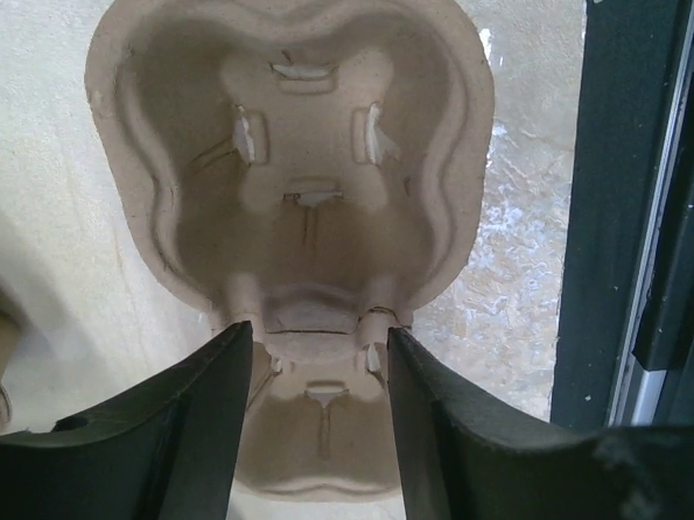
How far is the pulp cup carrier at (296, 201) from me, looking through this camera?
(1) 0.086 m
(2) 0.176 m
2
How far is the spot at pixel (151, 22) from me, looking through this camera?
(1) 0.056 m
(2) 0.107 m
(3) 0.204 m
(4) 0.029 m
2
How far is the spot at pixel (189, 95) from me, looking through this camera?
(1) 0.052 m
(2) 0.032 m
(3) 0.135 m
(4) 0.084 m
3
